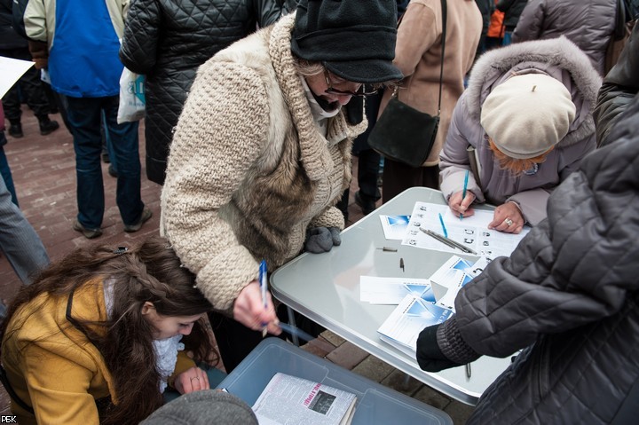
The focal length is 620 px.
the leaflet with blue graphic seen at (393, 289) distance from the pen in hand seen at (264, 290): 0.35 meters.
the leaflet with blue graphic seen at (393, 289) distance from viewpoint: 1.54 meters.
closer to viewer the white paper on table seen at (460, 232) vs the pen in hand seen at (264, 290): The pen in hand.
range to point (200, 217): 1.31 meters.
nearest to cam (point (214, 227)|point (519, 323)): Point (519, 323).
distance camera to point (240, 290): 1.33 meters.
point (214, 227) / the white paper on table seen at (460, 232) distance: 0.77 meters.
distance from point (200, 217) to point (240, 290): 0.18 meters.
